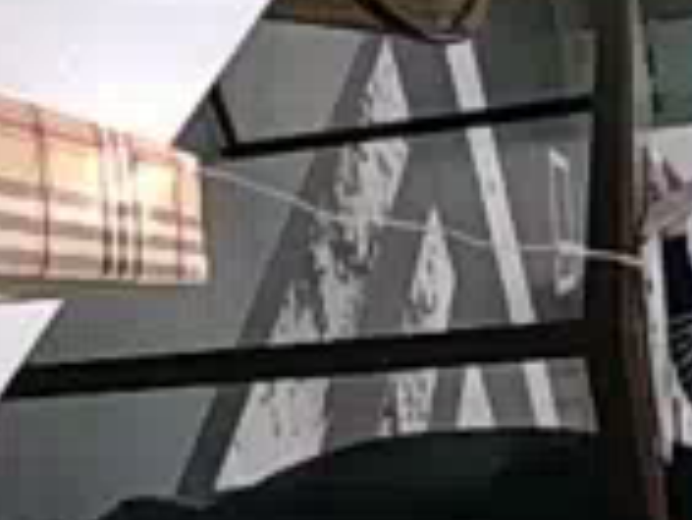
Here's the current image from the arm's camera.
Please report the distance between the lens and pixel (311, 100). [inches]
Approximately 124.5 inches.
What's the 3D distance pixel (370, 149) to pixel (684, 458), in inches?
That's roughly 95.1 inches.
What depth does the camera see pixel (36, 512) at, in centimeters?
Somewhere near 162.6 centimeters.
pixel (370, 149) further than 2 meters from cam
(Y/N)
Y.
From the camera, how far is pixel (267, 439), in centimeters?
245.7 centimeters.
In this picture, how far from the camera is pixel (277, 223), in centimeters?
It's about 281.9 centimeters away.
